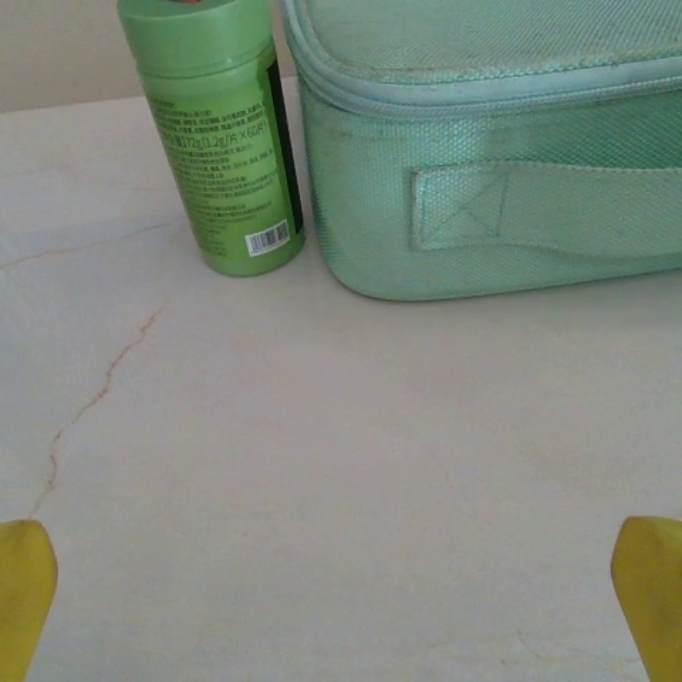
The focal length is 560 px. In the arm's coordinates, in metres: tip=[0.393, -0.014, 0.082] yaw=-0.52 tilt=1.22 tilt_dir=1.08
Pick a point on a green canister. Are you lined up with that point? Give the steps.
Green canister: at (205, 57)
Spot straight below the gripper: (355, 658)
Gap right in the image ≈ -0.036 m
Gap up in the image ≈ 0.148 m
Image right, in the arm's axes = (cos(yaw), sin(yaw)) = (cos(-0.52), sin(-0.52)) = (0.868, -0.497)
Image up, in the arm's axes = (-sin(yaw), cos(yaw)) = (0.497, 0.868)
Move = gap right * image right + gap up * image up = -0.036 * (0.868, -0.497) + 0.148 * (0.497, 0.868) = (0.042, 0.146) m
Target = tip + move = (0.393, -0.014) + (0.042, 0.146) = (0.435, 0.132) m
Length of the move = sqrt(0.042^2 + 0.146^2) = 0.152 m
Lined up (within 0.02 m)? 0.152 >= 0.02, so no
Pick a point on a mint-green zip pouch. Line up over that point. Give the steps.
Mint-green zip pouch: at (502, 145)
Spot straight below the gripper: (355, 658)
Gap right in the image ≈ 0.054 m
Gap up in the image ≈ 0.122 m
Image right, in the arm's axes = (cos(yaw), sin(yaw)) = (cos(-0.52), sin(-0.52)) = (0.868, -0.497)
Image up, in the arm's axes = (-sin(yaw), cos(yaw)) = (0.497, 0.868)
Move = gap right * image right + gap up * image up = 0.054 * (0.868, -0.497) + 0.122 * (0.497, 0.868) = (0.108, 0.079) m
Target = tip + move = (0.393, -0.014) + (0.108, 0.079) = (0.501, 0.065) m
Length of the move = sqrt(0.108^2 + 0.079^2) = 0.134 m
Lined up already (within 0.02 m)? 0.134 >= 0.02, so no
